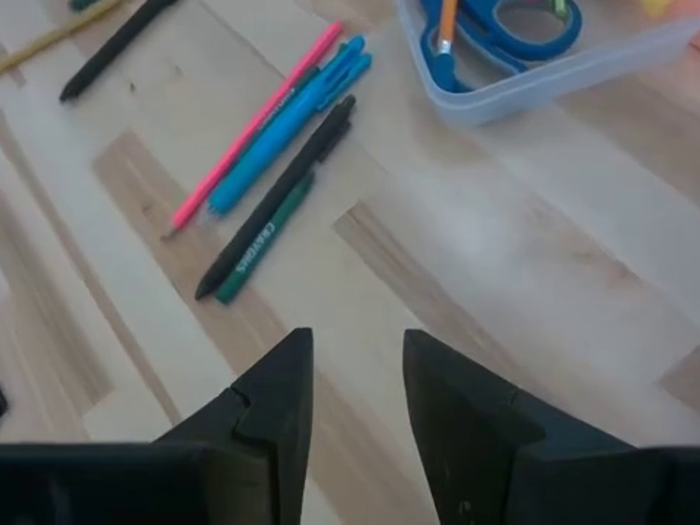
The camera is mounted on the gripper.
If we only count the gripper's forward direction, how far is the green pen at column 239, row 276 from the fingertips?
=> ~14.4 cm.
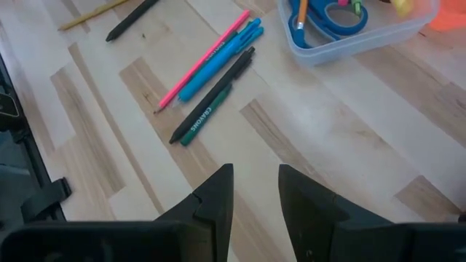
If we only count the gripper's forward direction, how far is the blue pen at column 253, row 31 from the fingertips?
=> ~20.4 cm.
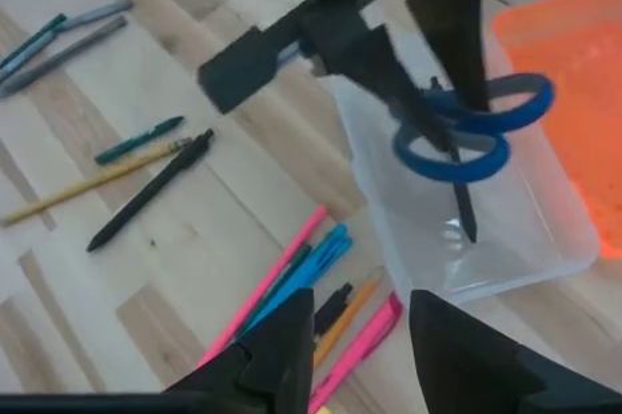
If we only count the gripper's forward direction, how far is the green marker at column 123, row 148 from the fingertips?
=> ~29.3 cm.
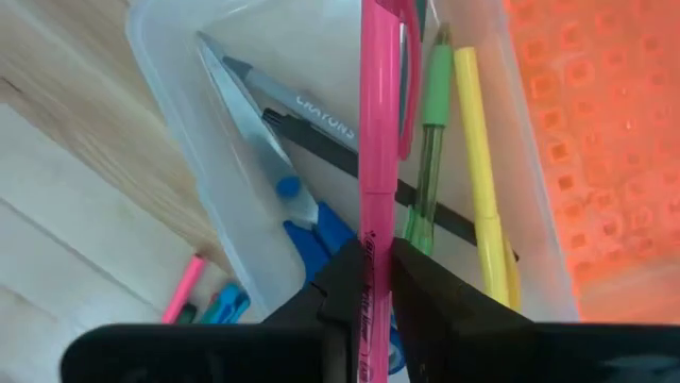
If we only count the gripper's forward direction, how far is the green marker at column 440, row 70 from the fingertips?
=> ~6.1 cm.
